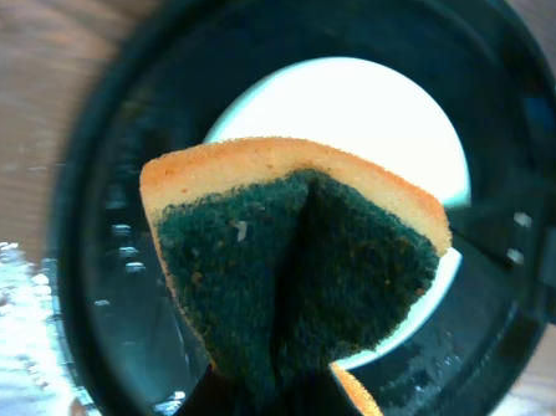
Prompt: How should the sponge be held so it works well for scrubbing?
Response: Grip it firmly by its soft part and keep the rough green side facing whatever needs scrubbing.

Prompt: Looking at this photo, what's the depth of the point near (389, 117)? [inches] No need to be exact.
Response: around 10 inches

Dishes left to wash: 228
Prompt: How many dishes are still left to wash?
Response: There are 228 dishes left to wash.

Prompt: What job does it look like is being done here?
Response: It looks like something is being washed or wiped with a sponge.

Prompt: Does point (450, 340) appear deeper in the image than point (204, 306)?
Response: yes

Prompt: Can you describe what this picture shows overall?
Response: A sponge with a dark green scouring side and an orange edge is held up close to the camera. Behind it, out of focus, is a dark round container with a white round item inside and some wet-looking shiny spots. A brownish surface shows around the container, with a bright glare at the lower left.

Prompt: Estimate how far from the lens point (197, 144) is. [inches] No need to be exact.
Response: around 9 inches

